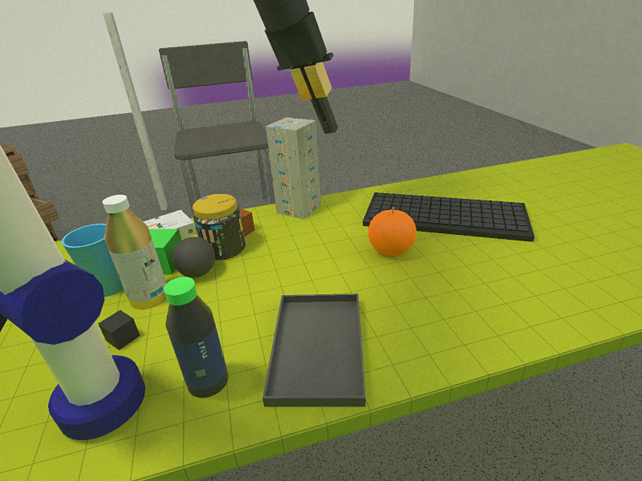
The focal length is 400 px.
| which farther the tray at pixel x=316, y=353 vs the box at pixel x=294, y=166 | The box. |
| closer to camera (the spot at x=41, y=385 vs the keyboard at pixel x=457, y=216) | The spot at x=41, y=385. |
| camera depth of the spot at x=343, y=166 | 277.8 cm. |
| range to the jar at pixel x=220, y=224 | 66.1 cm. |
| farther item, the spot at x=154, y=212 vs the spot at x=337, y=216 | The spot at x=154, y=212. |
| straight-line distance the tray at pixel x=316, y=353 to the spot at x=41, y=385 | 33.8 cm. |
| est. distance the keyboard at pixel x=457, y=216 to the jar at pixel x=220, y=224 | 43.6 cm. |
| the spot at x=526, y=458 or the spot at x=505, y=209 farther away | The spot at x=526, y=458. |
